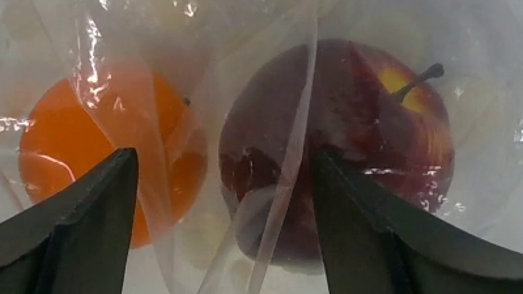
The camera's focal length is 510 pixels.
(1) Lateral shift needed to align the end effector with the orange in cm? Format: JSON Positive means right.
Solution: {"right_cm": -6.0}
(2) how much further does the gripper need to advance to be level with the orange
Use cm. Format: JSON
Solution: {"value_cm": 2.7}
